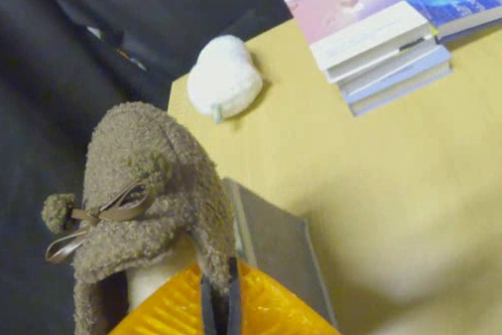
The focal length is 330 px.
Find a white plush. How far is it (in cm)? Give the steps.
Position in the image: (227, 82)
Edge pixels: (188, 95), (252, 63)
Size in pixels = √((252 − 188)² + (95 − 63)²) = 72 px
True size ≈ 12.0 cm
Depth = focal length × true size / size in pixels = 330 × 12.0 / 72 = 55.0 cm
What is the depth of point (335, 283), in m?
0.30
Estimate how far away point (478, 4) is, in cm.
30.2
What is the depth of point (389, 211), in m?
0.31
